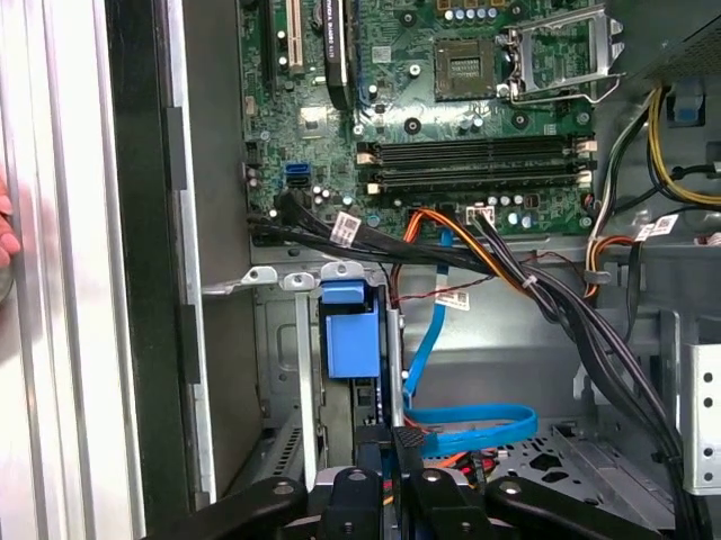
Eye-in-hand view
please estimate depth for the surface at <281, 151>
approx. 321 millimetres

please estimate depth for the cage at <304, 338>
approx. 188 millimetres

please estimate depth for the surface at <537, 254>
approx. 325 millimetres

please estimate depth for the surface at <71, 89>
approx. 348 millimetres

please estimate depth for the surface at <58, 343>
approx. 358 millimetres

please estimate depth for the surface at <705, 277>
approx. 211 millimetres

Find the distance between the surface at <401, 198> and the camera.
approx. 318 millimetres

